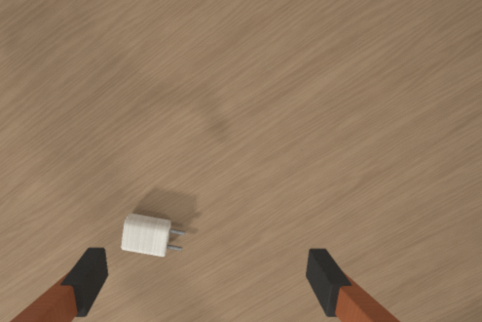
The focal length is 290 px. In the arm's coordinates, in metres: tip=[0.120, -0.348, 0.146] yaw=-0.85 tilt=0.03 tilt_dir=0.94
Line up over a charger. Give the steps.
Charger: at (148, 235)
Spot straight below the gripper: (209, 183)
Gap right in the image ≈ -0.061 m
Gap up in the image ≈ -0.049 m
Image right, in the arm's axes = (cos(yaw), sin(yaw)) = (cos(-0.85), sin(-0.85)) = (0.660, -0.751)
Image up, in the arm's axes = (-sin(yaw), cos(yaw)) = (0.751, 0.660)
Move = gap right × image right + gap up × image up = -0.061 × (0.660, -0.751) + (-0.049) × (0.751, 0.660) = (-0.077, 0.013) m
Target = tip + move = (0.120, -0.348) + (-0.077, 0.013) = (0.043, -0.335) m
Distance to move = √((-0.077)² + 0.013²) = 0.078 m
Lined up to begin with (within 0.02 m)? 0.078 ≥ 0.02, so no
